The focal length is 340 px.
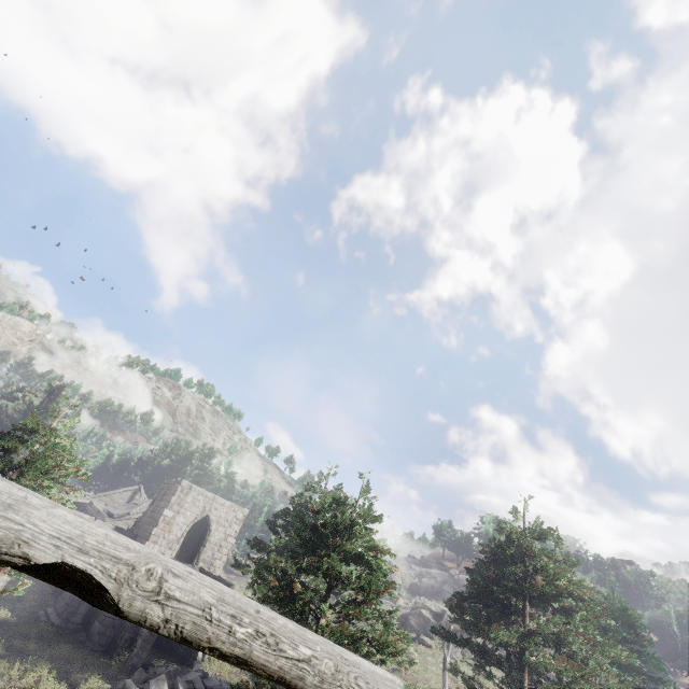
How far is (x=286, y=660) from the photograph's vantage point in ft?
9.98

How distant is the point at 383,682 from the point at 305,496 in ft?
56.4

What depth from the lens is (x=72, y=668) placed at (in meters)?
17.3

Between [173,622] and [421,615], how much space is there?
48.9 meters

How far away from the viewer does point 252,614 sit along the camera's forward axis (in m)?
3.03

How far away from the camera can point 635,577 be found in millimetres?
74312

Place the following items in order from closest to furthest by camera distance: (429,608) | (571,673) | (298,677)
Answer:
(298,677)
(571,673)
(429,608)

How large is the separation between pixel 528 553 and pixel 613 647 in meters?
5.77

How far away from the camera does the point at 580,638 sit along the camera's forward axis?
53.3 ft

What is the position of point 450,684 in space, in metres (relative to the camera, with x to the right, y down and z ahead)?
(8.47, 27.14, 27.53)

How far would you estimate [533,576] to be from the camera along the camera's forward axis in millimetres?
16250

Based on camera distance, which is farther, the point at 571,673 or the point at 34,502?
the point at 571,673

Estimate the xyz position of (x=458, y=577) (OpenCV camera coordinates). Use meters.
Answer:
(23.57, 48.37, 71.50)

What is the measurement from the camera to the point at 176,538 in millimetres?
24172

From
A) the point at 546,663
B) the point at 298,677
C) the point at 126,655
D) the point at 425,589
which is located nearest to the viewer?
the point at 298,677

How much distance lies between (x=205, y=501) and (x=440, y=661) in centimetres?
2810

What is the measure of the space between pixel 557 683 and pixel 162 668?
19107 mm

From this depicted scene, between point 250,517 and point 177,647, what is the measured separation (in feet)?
148

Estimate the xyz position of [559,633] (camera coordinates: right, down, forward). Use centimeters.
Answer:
(946, 1273, 1517)

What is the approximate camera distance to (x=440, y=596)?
66.9 m

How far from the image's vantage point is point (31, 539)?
233 centimetres

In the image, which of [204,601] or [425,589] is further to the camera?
[425,589]

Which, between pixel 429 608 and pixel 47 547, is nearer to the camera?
pixel 47 547
